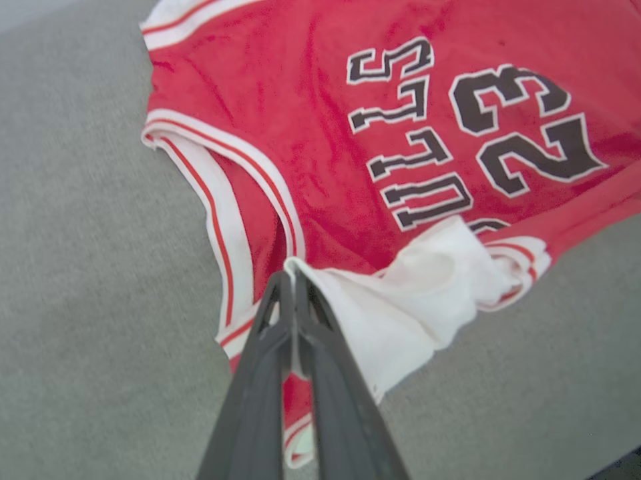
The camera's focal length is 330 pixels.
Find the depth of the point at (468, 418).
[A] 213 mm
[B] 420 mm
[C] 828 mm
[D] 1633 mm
A
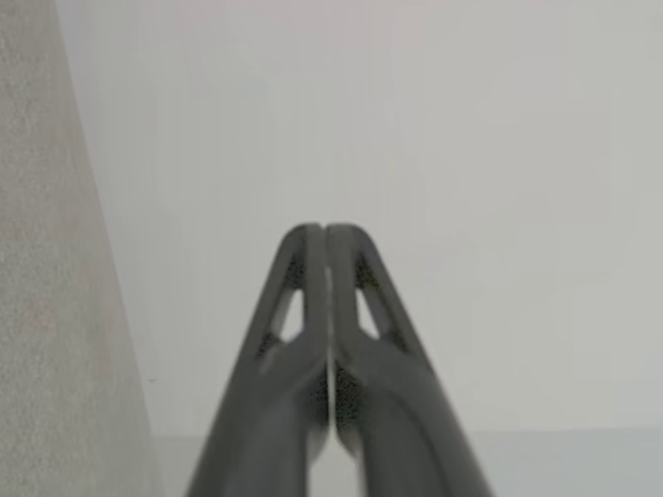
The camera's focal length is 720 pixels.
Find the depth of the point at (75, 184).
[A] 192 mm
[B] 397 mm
B
